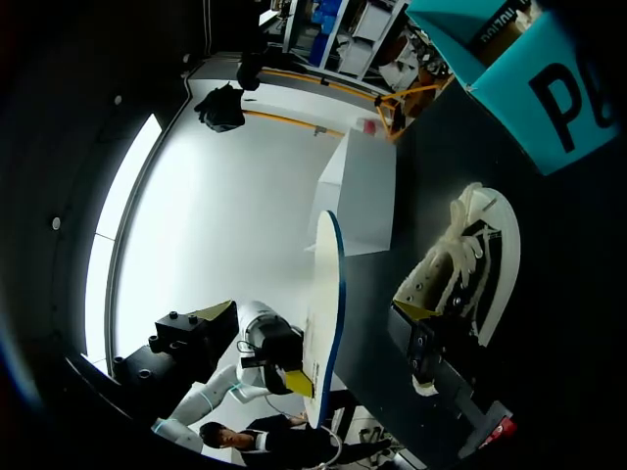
Which is closest to the camera between the spot at pixel (398, 321) and the spot at pixel (254, 221)?
The spot at pixel (398, 321)
Estimate how far from the lens the spot at pixel (404, 384) is. No need to be exact. Spell it out.
Twenty-six centimetres
Next, the distance between the spot at pixel (254, 221) and the spot at pixel (226, 276). No need to be exact. Spell it out.
Fifty centimetres
What is the depth value of the spot at pixel (460, 220)? No need to be exact. Spell it out.
Seventeen centimetres
Tell me if the spot at pixel (226, 276) is beyond 200 centimetres from the camera.
No
What's the depth to the spot at pixel (431, 198)? No need to be exact. Spell it out.
Thirty-three centimetres
Please verify whether the lens is less than 300 centimetres from the spot at pixel (175, 159).
Yes
